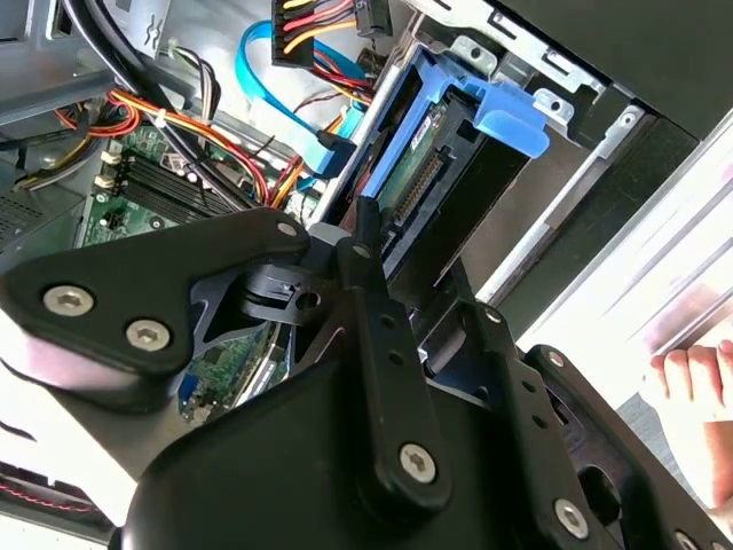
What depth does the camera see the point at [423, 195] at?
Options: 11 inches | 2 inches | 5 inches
5 inches
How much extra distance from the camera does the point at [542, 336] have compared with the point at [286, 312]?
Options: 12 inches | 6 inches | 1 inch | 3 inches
12 inches
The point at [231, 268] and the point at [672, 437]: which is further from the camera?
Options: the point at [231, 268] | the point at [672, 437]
the point at [672, 437]
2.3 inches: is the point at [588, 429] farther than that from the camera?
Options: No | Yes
Yes
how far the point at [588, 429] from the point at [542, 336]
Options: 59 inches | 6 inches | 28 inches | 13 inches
13 inches
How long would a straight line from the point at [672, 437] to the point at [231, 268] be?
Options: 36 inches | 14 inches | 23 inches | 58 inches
23 inches
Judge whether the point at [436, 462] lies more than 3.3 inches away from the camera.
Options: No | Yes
No
